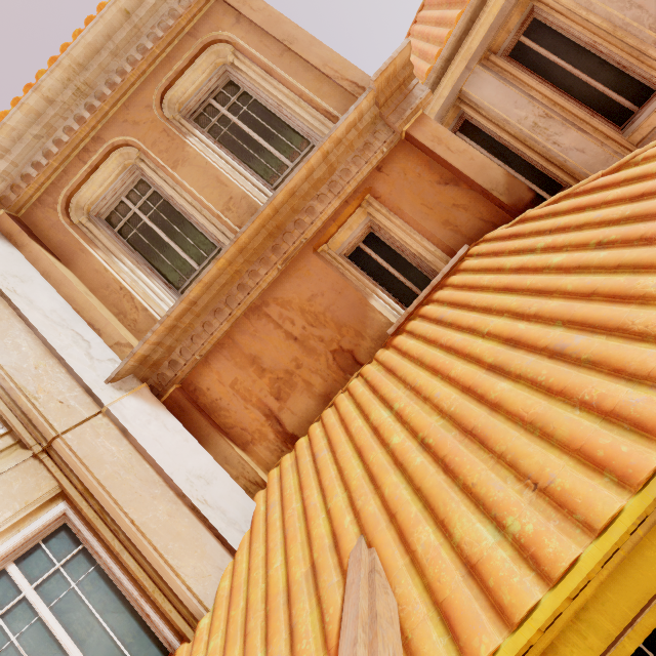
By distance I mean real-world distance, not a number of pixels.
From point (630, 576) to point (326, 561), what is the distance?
6.35 feet

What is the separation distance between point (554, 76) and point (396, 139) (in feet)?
11.5

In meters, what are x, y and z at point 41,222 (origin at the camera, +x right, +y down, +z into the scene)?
(-4.53, -1.66, 5.19)

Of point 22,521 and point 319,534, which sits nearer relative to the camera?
point 319,534

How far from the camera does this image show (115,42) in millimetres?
5020

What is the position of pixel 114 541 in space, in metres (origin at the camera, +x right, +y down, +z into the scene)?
(-2.25, 2.25, 3.45)

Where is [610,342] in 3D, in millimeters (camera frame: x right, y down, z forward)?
(1725, 91, 2004)

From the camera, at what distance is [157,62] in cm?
525

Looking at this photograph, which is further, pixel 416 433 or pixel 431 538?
pixel 416 433

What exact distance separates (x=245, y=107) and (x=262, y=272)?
3063 millimetres

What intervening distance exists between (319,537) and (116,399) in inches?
120

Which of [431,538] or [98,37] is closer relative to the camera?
[431,538]

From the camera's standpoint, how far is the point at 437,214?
457 cm

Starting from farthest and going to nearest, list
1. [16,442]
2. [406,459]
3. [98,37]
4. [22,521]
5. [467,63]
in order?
[467,63] > [98,37] > [16,442] > [22,521] > [406,459]

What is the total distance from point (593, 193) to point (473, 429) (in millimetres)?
2741

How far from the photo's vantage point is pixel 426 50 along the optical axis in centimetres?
631

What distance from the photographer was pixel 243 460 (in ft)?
14.3

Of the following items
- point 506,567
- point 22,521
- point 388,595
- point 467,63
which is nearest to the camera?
point 506,567

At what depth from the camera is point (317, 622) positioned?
2260mm

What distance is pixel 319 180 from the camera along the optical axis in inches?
181

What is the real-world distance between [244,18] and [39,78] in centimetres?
316

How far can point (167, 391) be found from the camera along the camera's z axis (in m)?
4.64

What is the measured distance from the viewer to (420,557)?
1.98m
